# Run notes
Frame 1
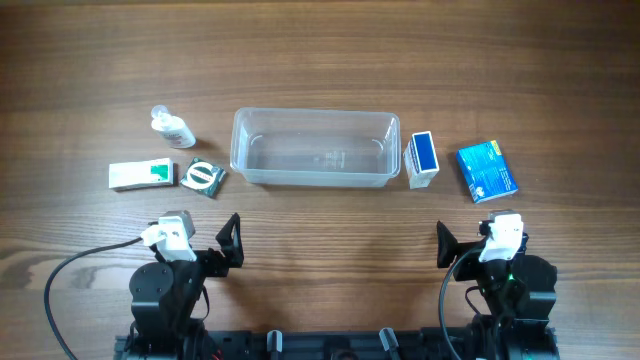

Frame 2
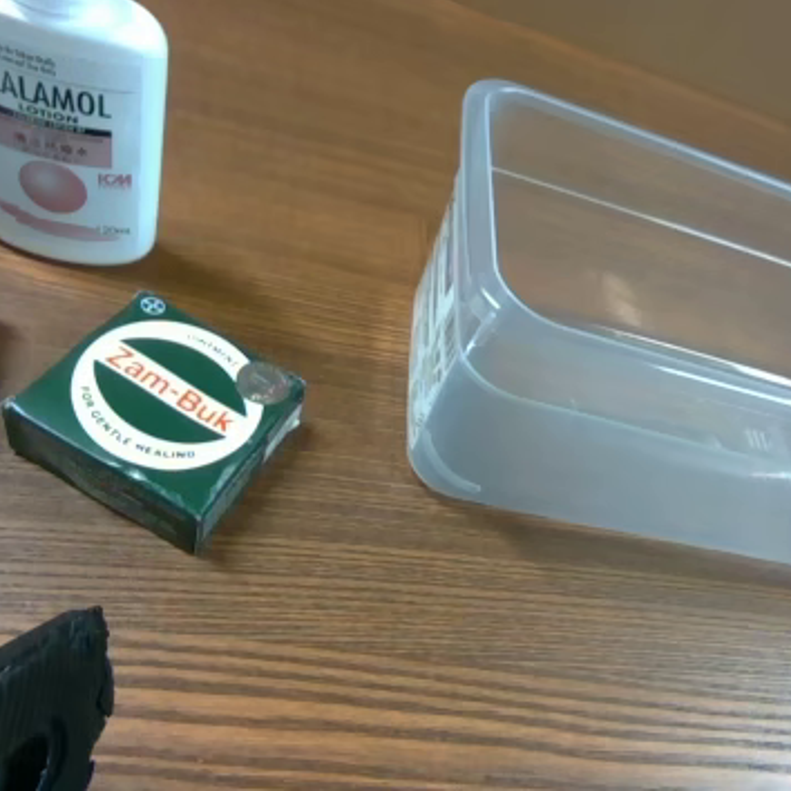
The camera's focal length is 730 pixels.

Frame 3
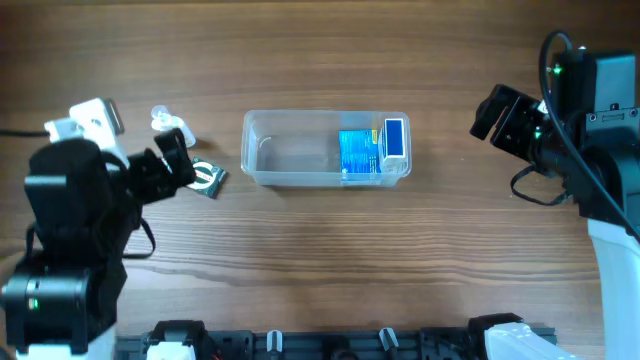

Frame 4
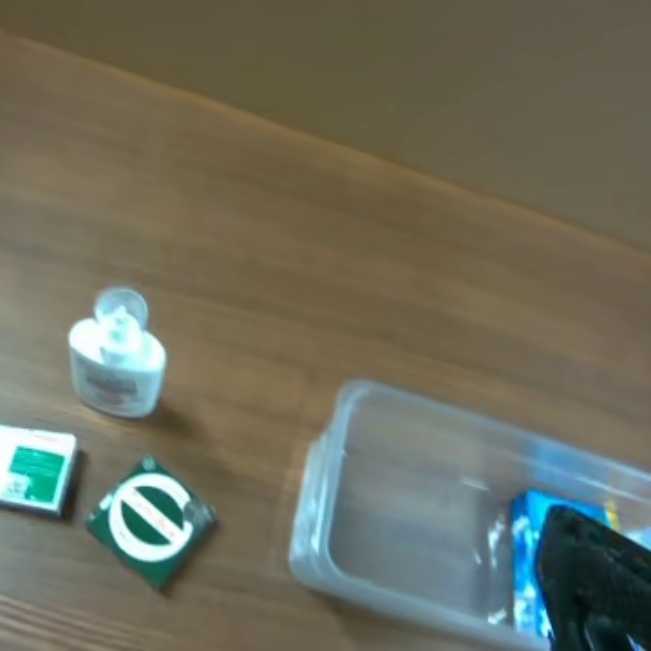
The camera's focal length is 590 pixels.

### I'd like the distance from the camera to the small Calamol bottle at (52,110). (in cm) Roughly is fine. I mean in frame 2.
22 cm from the camera.

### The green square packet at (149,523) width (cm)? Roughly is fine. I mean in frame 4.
The green square packet at (149,523): about 7 cm.

